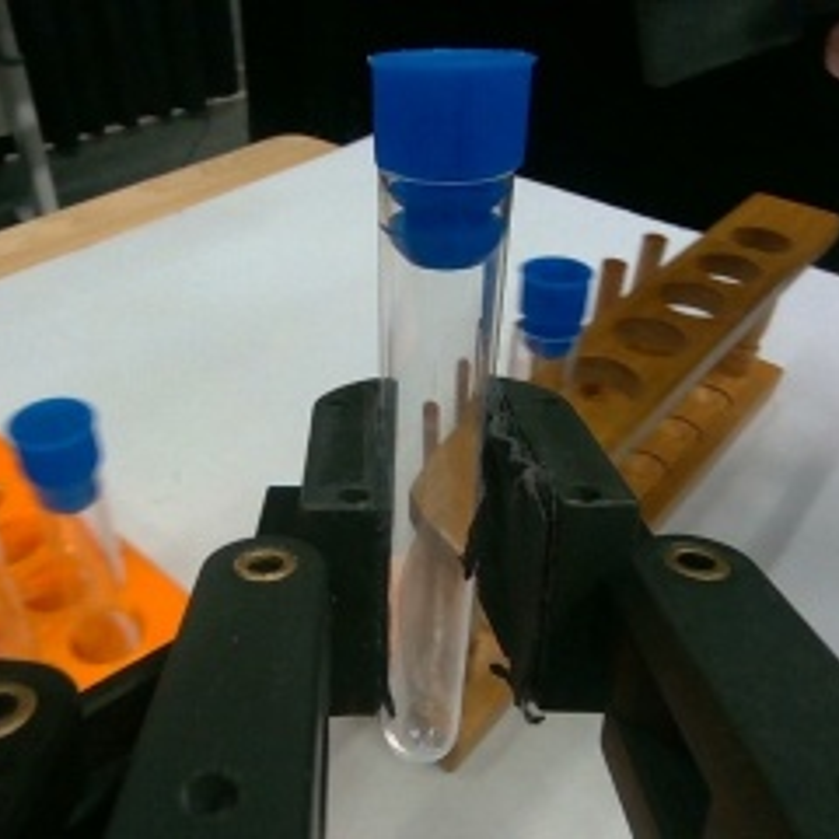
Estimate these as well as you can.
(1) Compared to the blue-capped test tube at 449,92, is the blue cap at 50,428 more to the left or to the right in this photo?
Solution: left
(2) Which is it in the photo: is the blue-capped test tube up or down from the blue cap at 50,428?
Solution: up
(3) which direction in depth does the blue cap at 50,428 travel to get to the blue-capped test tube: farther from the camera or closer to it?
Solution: closer
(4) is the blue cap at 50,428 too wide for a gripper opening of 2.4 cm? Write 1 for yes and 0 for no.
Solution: 0
